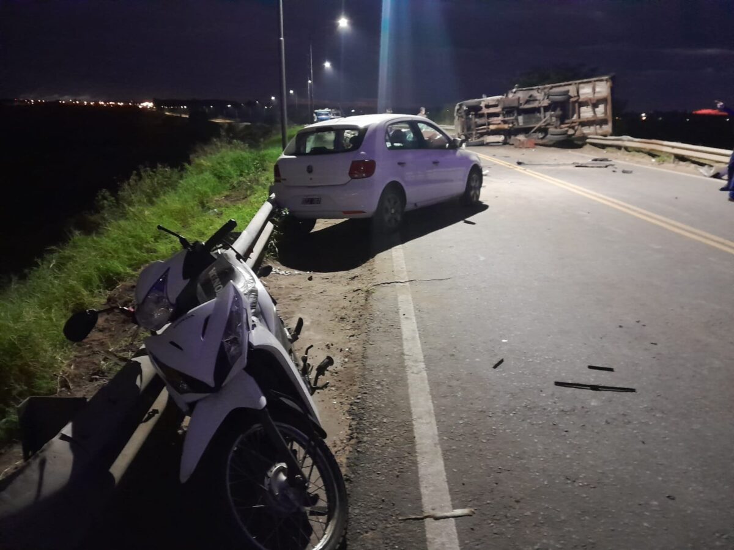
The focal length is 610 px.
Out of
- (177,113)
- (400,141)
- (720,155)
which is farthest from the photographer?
(177,113)

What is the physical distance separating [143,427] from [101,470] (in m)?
0.48

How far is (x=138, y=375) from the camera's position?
140 inches

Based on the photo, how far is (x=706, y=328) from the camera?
5.45 meters

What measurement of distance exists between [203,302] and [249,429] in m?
0.63

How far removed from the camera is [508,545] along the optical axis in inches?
115

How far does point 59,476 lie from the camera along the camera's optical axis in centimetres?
271

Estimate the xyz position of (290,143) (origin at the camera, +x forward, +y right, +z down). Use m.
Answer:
(9.40, -1.18, -2.02)

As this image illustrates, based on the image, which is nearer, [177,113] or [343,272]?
[343,272]

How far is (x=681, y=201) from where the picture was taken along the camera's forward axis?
11820 mm

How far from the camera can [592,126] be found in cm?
2656

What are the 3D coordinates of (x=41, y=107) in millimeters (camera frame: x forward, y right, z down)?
(77750, -41234, -21218)

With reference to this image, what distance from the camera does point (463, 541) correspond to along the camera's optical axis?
2961 millimetres

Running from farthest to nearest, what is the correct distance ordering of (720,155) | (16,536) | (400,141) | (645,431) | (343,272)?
(720,155) > (400,141) > (343,272) > (645,431) > (16,536)

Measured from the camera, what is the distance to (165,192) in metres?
15.6

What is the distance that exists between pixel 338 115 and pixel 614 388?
59.5 metres

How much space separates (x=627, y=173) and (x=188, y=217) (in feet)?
39.0

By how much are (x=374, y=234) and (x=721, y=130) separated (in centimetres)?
4474

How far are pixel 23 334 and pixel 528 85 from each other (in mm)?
62341

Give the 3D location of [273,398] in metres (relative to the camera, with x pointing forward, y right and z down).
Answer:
(2.94, -0.45, 0.59)

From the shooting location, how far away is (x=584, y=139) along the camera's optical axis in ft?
88.7

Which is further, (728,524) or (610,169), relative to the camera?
(610,169)

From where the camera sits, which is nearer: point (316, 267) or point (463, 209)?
point (316, 267)
